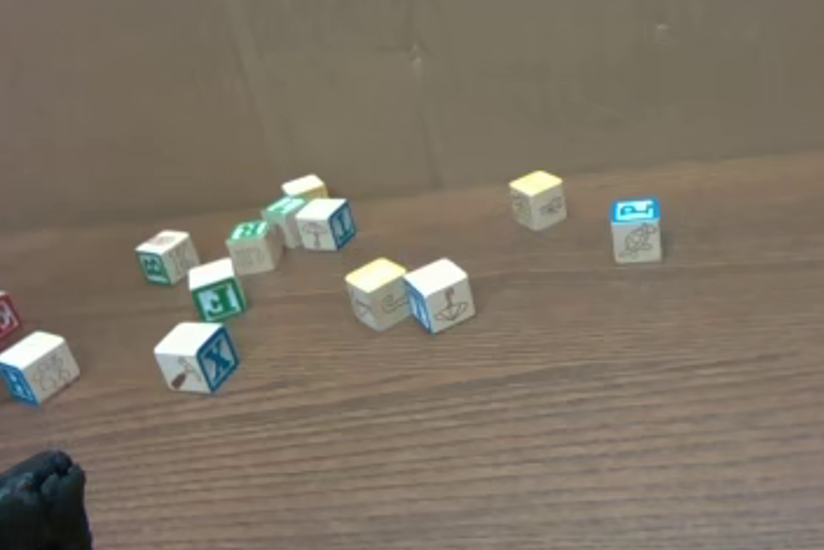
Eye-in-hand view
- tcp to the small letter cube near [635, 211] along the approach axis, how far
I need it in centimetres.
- 36.9 centimetres
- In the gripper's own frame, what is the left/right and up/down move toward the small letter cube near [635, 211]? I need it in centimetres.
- right: 9.3 centimetres; down: 12.6 centimetres
